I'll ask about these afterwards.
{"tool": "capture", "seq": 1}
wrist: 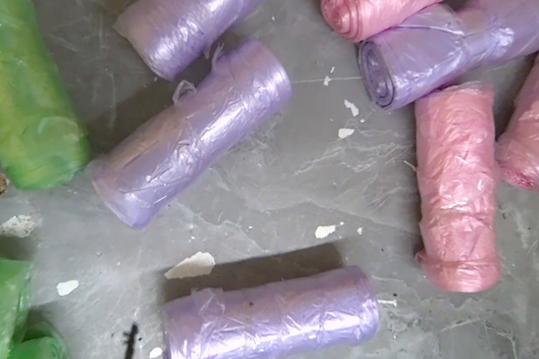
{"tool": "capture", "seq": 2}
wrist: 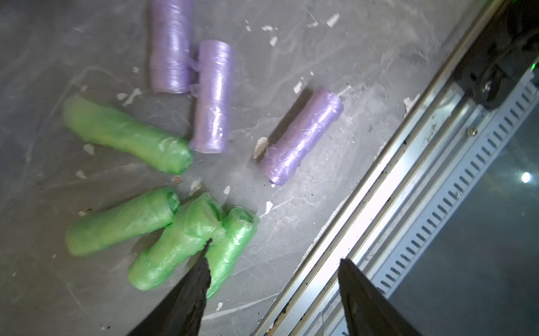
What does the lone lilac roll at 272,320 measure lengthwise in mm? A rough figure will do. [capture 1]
106mm.
